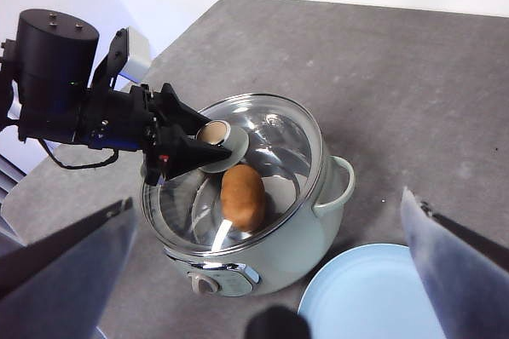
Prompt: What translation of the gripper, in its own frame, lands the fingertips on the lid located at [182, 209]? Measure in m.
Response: Shift 0.122 m to the left, 0.216 m down and 0.340 m forward.

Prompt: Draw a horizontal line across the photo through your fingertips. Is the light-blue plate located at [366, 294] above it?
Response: Nope.

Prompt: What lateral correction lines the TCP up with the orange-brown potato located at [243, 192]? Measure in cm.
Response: Looks like 3.5 cm to the left.

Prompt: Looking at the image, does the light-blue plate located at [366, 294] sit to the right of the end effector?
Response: Yep.

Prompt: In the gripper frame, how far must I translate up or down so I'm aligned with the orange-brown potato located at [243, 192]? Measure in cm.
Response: Move the gripper 17.0 cm down.

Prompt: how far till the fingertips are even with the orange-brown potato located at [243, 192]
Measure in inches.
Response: 12.0 in more.

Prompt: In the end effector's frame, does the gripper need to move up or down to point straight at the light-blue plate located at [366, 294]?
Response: Move down.

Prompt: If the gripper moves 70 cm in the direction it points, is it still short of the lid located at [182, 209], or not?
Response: Nope.

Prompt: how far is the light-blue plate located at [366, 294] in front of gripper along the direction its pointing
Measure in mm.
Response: It's 240 mm.

